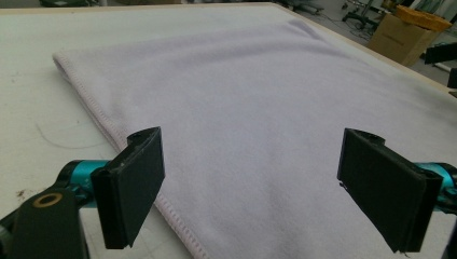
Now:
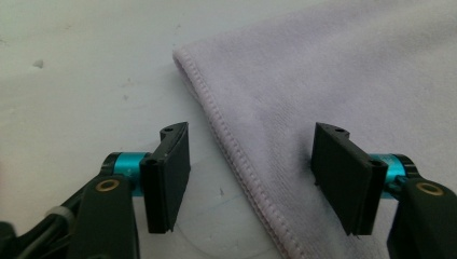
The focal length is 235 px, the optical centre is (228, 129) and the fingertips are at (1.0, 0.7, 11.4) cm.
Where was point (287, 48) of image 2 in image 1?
[133, 58]
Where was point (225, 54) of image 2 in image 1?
[90, 58]
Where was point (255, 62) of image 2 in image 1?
[111, 63]
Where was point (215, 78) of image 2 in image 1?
[82, 70]
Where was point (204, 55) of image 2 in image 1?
[75, 57]
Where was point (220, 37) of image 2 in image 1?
[87, 49]
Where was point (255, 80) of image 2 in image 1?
[110, 71]
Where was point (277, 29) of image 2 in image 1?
[127, 48]
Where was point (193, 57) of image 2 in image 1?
[67, 58]
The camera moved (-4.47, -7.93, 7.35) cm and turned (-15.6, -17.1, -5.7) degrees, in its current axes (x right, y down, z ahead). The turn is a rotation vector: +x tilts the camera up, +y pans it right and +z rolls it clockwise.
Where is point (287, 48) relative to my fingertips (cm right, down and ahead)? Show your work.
Same point in image 1: (133, 58)
Lens distortion: small
With the camera's turn undone = (133, 58) rotated by (15.6, 17.1, 5.7) degrees = (212, -19)
Disparity in x = 212 − 287 = -75 px
Pixels from centre = 212 − 228 = -16 px
Depth = (focal length × move right − pixels from centre × move ahead) ÷ disparity = (235 × (-4.47) − (-16) × 7.35) ÷ (-75) = (-1050.45 − (-117.6)) ÷ (-75) = -932.85 ÷ (-75) = 12.4 cm
Right of the camera = (x − centre x) × depth ÷ focal length = (287 − 228) × 12.4 ÷ 235 = 3.1 cm
Down from the camera = (y − centre y) × depth ÷ focal length = (48 − 129) × 12.4 ÷ 235 = -4.3 cm
From the fingertips = (right, down, depth) − fingertips = (3.1, -4.3, 12.4) − (1.0, 0.7, 11.4) = (2.1, -5.0, 1.0) cm
Would the fingertips close on that exact spot? no
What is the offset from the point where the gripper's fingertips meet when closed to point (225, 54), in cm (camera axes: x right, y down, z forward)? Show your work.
Same point in image 1: (90, 58)
Lens distortion: small
With the camera's turn undone = (90, 58) rotated by (15.6, 17.1, 5.7) degrees = (172, -17)
Disparity in y = -17 − 54 = -71 px
Pixels from centre = -17 − 129 = -146 px
Depth = (focal length × move down − pixels from centre × move ahead) ÷ disparity = (235 × (-7.93) − (-146) × 7.35) ÷ (-71) = (-1863.55 − (-1073.1)) ÷ (-71) = -790.45 ÷ (-71) = 11.1 cm
Right of the camera = (x − centre x) × depth ÷ focal length = (225 − 228) × 11.1 ÷ 235 = -0.1 cm
Down from the camera = (y − centre y) × depth ÷ focal length = (54 − 129) × 11.1 ÷ 235 = -3.5 cm
From the fingertips = (right, down, depth) − fingertips = (-0.1, -3.5, 11.1) − (1.0, 0.7, 11.4) = (-1.1, -4.2, -0.3) cm
Would the fingertips close on that exact spot? no
